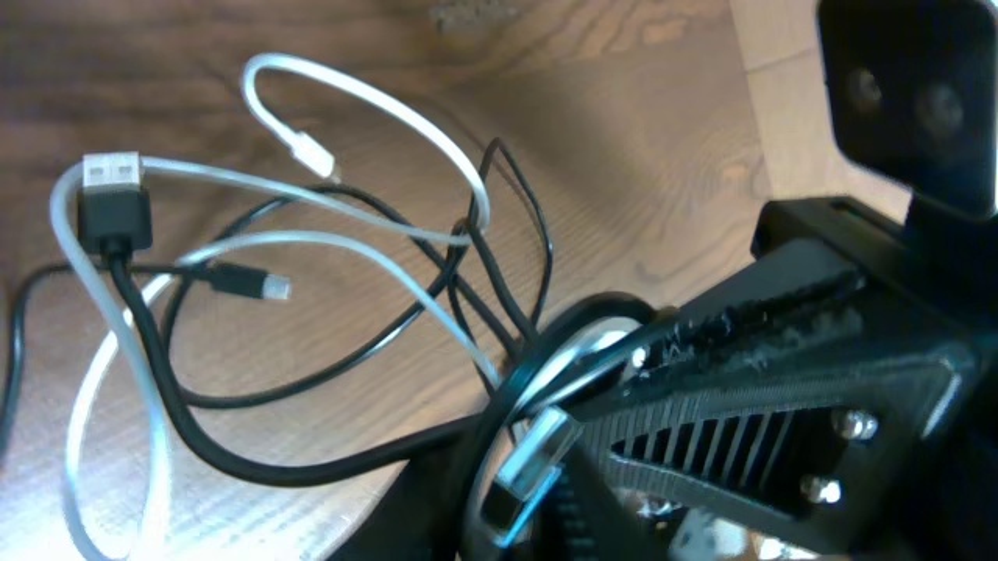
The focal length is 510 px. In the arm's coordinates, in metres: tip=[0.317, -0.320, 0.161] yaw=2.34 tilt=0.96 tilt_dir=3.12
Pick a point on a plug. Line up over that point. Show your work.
Plug: at (109, 234)
Where the gripper would land: (214, 402)
Offset right in the picture ~ -0.052 m
Offset up in the picture ~ 0.049 m
Picture right, in the arm's axes = (cos(yaw), sin(yaw)) = (cos(2.34), sin(2.34)) = (-0.696, 0.718)
Picture up, in the arm's axes = (-sin(yaw), cos(yaw)) = (-0.718, -0.696)
Move = offset right * picture right + offset up * picture up = -0.052 * (-0.696, 0.718) + 0.049 * (-0.718, -0.696) = (0.001, -0.071) m
New position = tip + move = (0.317, -0.320) + (0.001, -0.071) = (0.318, -0.391) m
Length of the move = sqrt(0.001**2 + (-0.071)**2) = 0.071 m
Already lined up (within 0.02 m)? 0.071 >= 0.02, so no
